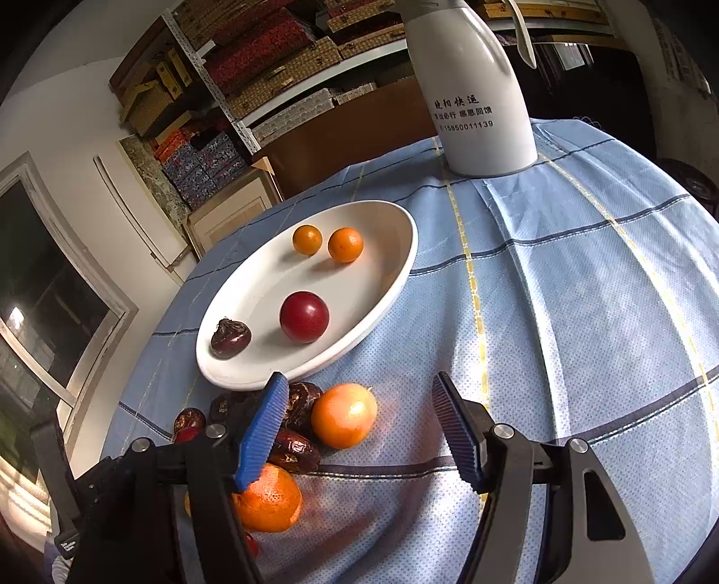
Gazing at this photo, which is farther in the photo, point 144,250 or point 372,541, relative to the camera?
point 144,250

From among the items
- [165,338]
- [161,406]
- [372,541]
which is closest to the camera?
[372,541]

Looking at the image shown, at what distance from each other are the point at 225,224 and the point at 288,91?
728 millimetres

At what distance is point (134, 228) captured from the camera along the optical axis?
1.05m

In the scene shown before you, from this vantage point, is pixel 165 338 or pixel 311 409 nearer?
pixel 311 409

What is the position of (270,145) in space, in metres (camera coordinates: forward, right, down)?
(1.058, -0.412, -0.728)

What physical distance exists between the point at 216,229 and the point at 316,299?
1.35 metres

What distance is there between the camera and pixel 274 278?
34.4 cm

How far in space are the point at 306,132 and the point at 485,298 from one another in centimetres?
115.3

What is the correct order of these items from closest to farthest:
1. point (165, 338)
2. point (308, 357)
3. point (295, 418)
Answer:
point (295, 418), point (308, 357), point (165, 338)

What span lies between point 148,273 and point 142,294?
12.6 cm

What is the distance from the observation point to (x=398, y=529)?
4.21 inches

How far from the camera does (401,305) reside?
22.4 cm

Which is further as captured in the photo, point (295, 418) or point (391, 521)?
point (295, 418)

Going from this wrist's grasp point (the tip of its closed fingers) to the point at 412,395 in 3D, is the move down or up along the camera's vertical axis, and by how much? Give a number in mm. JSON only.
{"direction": "down", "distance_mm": 20}

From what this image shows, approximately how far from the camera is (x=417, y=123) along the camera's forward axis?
92.7cm

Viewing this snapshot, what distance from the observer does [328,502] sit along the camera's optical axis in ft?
0.45

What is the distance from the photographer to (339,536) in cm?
11.7

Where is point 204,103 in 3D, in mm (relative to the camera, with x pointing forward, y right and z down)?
(1128, -943, -1215)

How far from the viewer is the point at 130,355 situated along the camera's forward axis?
94.9 cm

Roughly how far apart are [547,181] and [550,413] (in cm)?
27.5

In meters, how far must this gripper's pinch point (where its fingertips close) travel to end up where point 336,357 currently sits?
0.05

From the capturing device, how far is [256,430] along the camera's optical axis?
7.8cm

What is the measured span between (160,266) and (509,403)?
1.61 meters

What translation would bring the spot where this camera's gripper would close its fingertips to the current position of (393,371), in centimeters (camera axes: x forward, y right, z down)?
(5.6, 2.1, 0.8)

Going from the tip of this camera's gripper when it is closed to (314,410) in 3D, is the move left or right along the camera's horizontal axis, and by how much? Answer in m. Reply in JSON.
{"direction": "left", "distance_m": 0.029}

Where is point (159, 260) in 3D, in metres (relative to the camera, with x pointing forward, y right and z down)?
(1.195, -1.097, -0.247)
